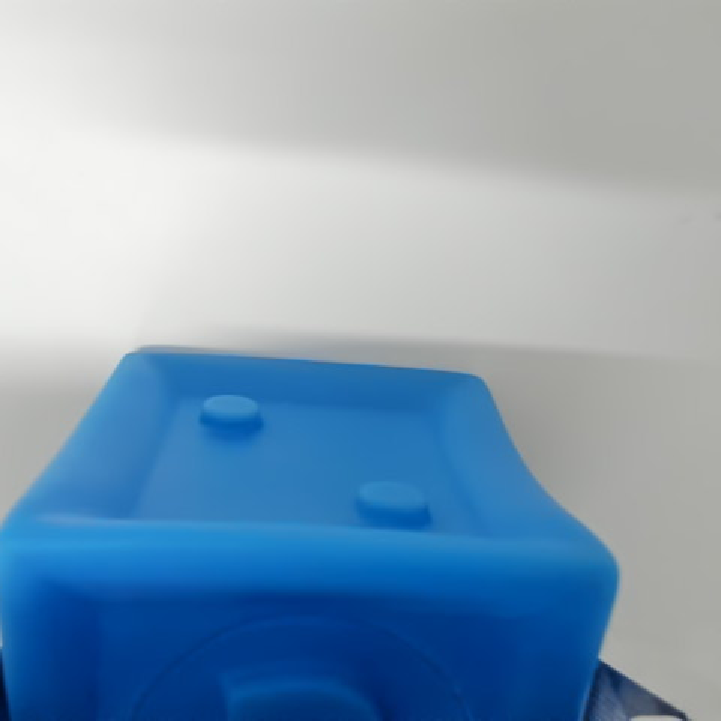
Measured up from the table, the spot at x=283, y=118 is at 0 mm.
